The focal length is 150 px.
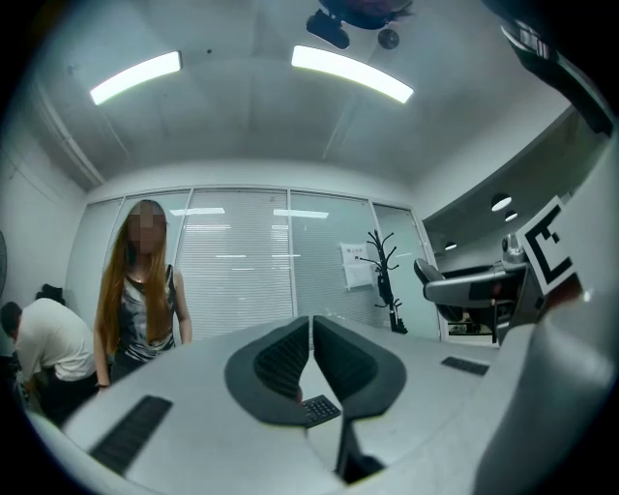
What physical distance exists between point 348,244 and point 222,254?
4.015ft

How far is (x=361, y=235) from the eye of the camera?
1600 mm

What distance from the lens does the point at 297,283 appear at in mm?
1260

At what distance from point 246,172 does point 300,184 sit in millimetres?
636

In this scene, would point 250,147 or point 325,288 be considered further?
point 250,147

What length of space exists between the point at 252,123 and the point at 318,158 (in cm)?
111.1

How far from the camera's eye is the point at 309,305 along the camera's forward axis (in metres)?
1.23

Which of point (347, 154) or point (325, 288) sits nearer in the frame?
point (325, 288)

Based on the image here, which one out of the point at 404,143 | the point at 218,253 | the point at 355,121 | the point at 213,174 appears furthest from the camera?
the point at 404,143

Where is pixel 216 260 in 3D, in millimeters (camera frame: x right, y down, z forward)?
(-802, 120, 1132)

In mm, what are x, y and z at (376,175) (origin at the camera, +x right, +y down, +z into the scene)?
(1068, -1128, 2045)

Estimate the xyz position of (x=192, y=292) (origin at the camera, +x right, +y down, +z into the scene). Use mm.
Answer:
(-964, 382, 993)

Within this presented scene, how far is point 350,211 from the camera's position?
5.500 feet

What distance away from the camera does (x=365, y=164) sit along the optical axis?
2.05 metres

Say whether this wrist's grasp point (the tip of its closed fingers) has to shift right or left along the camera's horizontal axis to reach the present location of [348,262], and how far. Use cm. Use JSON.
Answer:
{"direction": "right", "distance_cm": 39.1}

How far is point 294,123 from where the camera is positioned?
176.5 centimetres

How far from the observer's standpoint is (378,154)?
2.26 meters

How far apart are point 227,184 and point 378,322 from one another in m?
2.14

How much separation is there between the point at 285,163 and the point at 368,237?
1.35 meters

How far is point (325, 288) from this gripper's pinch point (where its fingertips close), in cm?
125.5

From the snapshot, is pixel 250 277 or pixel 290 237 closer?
pixel 250 277

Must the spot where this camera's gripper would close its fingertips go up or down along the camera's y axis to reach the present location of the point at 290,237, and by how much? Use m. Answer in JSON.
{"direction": "up", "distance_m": 0.142}

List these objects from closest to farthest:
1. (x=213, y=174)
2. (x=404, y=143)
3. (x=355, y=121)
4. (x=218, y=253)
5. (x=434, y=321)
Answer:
(x=218, y=253), (x=213, y=174), (x=434, y=321), (x=355, y=121), (x=404, y=143)

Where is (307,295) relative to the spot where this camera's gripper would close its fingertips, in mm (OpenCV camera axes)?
(-26, 379, 1139)

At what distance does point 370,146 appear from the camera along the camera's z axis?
6.911ft

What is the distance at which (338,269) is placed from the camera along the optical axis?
4.592 feet

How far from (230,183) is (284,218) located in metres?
0.72
